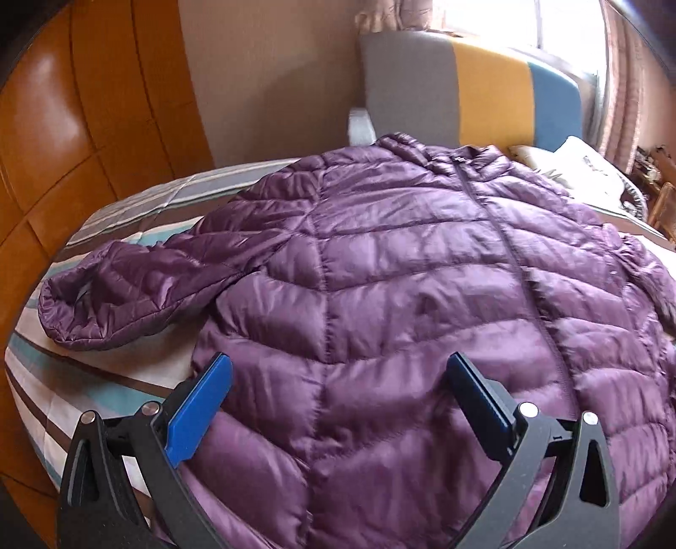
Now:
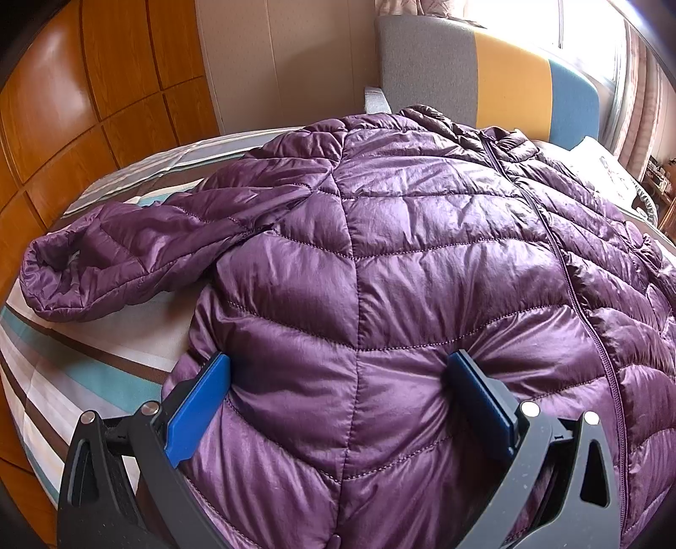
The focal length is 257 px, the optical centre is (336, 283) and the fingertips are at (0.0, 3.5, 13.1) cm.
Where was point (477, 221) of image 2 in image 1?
[436, 250]
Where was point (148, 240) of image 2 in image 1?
[157, 281]
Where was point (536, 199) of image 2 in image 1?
[502, 219]
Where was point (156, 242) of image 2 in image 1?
[164, 282]
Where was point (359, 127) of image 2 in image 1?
[335, 164]
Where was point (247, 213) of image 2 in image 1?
[239, 258]
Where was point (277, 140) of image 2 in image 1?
[263, 181]
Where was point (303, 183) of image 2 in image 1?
[284, 227]
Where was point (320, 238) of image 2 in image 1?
[298, 276]
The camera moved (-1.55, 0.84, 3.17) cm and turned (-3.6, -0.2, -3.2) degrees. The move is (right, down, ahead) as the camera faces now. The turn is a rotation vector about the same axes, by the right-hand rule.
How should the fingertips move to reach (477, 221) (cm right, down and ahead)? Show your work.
Same point in image 1: (436, 250)
Lens distortion: too large to triangulate
Depth ~ 14.8 cm
Right of the camera ~ 9.3 cm
Down from the camera ~ -4.1 cm
Offset = (right, down, depth) - fingertips = (9.3, -4.1, 14.8) - (0.0, 3.5, 13.1) = (9.3, -7.6, 1.7) cm
Between the fingers? no
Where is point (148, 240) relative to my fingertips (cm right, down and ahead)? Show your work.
Same point in image 1: (157, 281)
Lens distortion: too large to triangulate
Depth ~ 14.0 cm
Right of the camera ~ -12.9 cm
Down from the camera ~ -2.9 cm
Offset = (right, down, depth) - fingertips = (-12.9, -2.9, 14.0) - (0.0, 3.5, 13.1) = (-12.9, -6.4, 0.9) cm
Between the fingers? no
